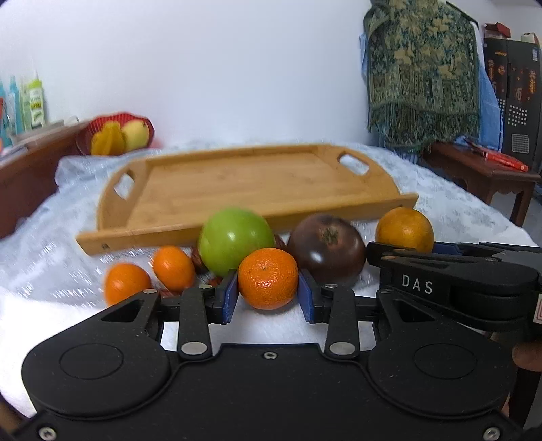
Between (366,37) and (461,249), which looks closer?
(461,249)

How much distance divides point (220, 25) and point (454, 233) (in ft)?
2.55

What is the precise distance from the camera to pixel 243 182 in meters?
0.35

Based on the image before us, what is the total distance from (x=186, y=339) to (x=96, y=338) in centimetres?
2.9

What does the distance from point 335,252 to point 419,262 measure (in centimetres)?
7.0

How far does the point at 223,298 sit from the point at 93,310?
0.13 m

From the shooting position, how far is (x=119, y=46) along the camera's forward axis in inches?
21.49

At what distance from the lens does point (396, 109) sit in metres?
0.66

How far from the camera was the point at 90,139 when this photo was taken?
0.51m

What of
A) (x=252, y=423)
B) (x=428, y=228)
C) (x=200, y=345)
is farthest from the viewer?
(x=428, y=228)

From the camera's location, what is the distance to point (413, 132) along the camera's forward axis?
71.2cm

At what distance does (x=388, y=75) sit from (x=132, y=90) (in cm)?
81.0

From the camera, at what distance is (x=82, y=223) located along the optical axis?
0.860 ft

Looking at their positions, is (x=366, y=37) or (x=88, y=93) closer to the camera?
(x=88, y=93)

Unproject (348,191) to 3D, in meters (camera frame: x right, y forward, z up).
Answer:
(0.103, 0.322, 0.030)

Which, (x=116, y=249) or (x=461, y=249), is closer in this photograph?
(x=461, y=249)

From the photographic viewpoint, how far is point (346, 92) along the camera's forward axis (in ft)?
2.51

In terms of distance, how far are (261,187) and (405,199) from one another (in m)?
0.18

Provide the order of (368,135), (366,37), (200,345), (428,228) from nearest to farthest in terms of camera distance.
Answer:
(200,345) < (428,228) < (366,37) < (368,135)

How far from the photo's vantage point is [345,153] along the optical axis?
40.8cm

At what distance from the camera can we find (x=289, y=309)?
0.17 meters

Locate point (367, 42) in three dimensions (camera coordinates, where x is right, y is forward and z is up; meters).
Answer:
(0.324, 0.657, 0.571)

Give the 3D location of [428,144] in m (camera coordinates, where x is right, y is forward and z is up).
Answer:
(0.515, 0.683, 0.225)
